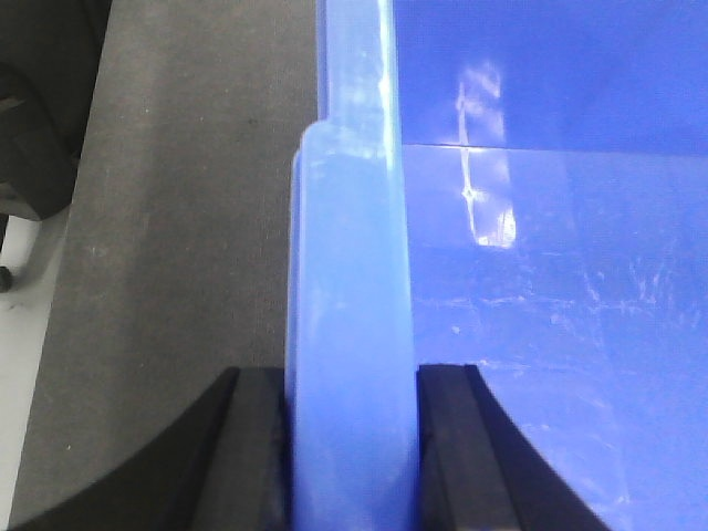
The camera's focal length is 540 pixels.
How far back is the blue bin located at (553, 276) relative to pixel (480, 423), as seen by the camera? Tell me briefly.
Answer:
Just about 20.1 centimetres.
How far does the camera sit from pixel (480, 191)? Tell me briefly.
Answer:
Maybe 30.7 centimetres.
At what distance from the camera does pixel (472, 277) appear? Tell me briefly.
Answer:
About 28.6 centimetres from the camera.
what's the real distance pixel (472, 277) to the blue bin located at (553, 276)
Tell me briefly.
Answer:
About 4.2 centimetres.
